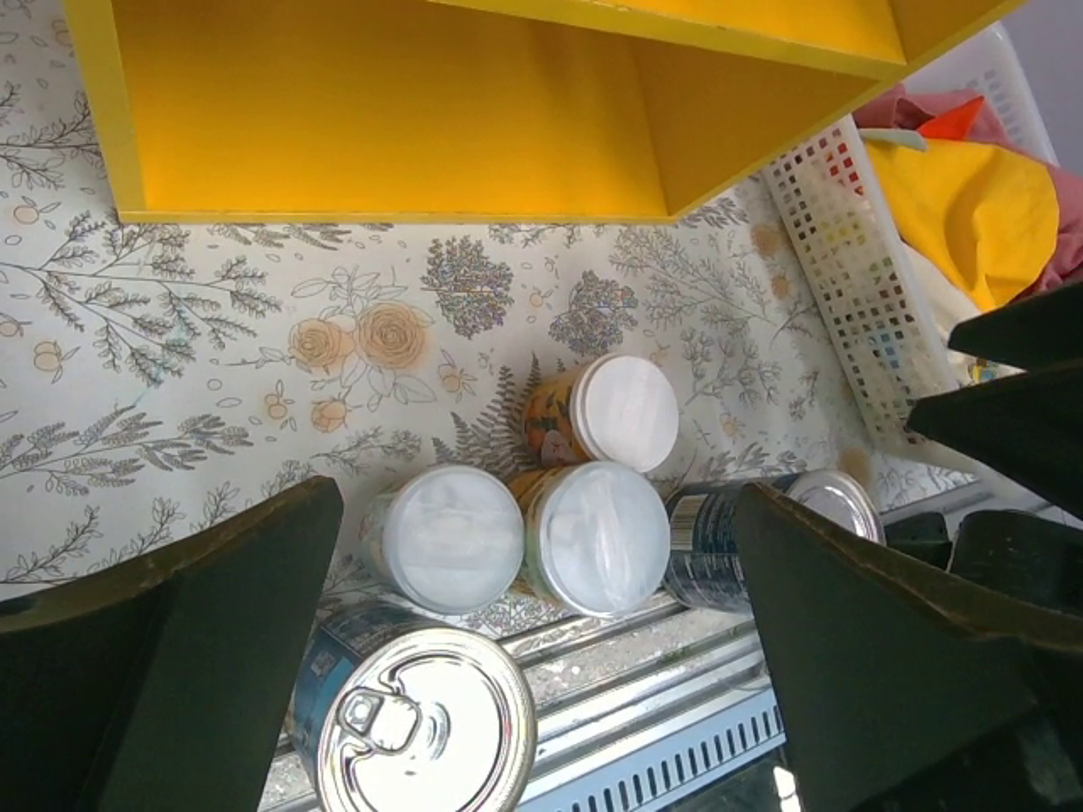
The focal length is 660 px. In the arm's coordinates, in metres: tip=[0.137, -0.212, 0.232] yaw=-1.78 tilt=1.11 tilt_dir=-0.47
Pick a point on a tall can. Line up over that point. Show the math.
Tall can: pixel (412, 711)
Spot straight below the gripper: (331, 513)
Offset right in the picture ~ 0.013 m
Offset up in the picture ~ -0.075 m
Picture right, in the arm's axes = (cos(yaw), sin(yaw)) = (cos(-1.78), sin(-1.78)) = (-0.208, -0.978)
Picture up, in the arm's axes = (-sin(yaw), cos(yaw)) = (0.978, -0.208)
Move = offset right * picture right + offset up * picture up = 0.013 * (-0.208, -0.978) + (-0.075) * (0.978, -0.208) = (-0.076, 0.003) m
New position = tip + move = (0.137, -0.212) + (-0.076, 0.003) = (0.061, -0.209) m
Distance to move = sqrt((-0.076)**2 + 0.003**2) = 0.076 m
Already lined up (within 0.02 m)? 0.076 >= 0.02, so no
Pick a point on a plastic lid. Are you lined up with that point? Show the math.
Plastic lid: pixel (626, 418)
Spot straight below the gripper: (331, 513)
Offset right in the picture ~ 0.134 m
Offset up in the picture ~ 0.051 m
Picture right, in the arm's axes = (cos(yaw), sin(yaw)) = (cos(-1.78), sin(-1.78)) = (-0.208, -0.978)
Picture up, in the arm's axes = (-sin(yaw), cos(yaw)) = (0.978, -0.208)
Move = offset right * picture right + offset up * picture up = 0.134 * (-0.208, -0.978) + 0.051 * (0.978, -0.208) = (0.022, -0.142) m
New position = tip + move = (0.137, -0.212) + (0.022, -0.142) = (0.159, -0.354) m
Distance to move = sqrt(0.022**2 + (-0.142)**2) = 0.144 m
Lined up (within 0.02 m)? 0.144 >= 0.02, so no
